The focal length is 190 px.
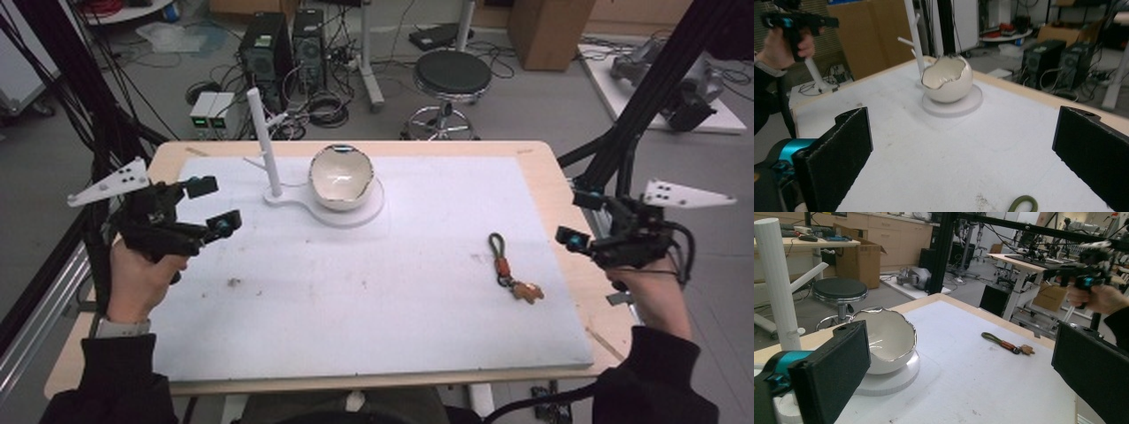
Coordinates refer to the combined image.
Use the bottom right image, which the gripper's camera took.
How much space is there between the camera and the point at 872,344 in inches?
15.55

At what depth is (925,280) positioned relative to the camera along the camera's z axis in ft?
8.31

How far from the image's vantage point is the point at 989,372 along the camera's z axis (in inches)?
17.83

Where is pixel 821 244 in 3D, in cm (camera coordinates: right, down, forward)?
(-82.5, -50.9, 131.0)

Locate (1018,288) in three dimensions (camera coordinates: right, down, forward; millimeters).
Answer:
(861, -335, 2160)

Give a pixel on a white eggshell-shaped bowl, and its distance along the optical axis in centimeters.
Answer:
[887, 340], 40.3 centimeters

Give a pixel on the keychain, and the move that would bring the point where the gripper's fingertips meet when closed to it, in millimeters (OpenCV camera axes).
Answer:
(1007, 342), offset (185, 67, 455)

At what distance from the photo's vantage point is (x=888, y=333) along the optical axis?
0.41 metres

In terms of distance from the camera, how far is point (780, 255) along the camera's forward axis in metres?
0.20

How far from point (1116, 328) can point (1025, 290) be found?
2.03m

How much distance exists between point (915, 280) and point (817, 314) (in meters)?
1.24

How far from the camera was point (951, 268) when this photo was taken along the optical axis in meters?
3.86

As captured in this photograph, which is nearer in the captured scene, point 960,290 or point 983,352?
point 983,352

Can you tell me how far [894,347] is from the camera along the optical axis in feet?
1.30

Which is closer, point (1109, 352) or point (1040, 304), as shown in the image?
point (1109, 352)

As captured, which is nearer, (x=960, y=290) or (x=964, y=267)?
(x=960, y=290)

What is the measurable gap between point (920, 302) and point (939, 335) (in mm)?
237

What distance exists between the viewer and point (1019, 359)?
52.1 cm

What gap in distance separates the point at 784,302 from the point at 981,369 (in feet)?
1.28
